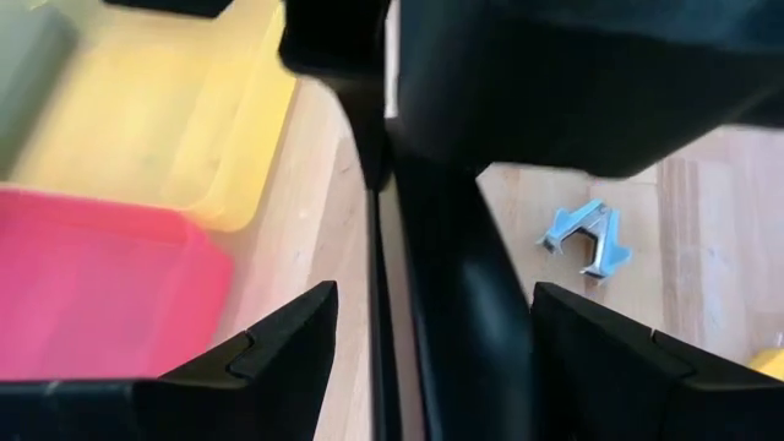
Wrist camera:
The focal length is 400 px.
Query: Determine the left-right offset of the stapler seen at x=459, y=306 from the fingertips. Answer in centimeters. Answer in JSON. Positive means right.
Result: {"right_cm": 0.5}
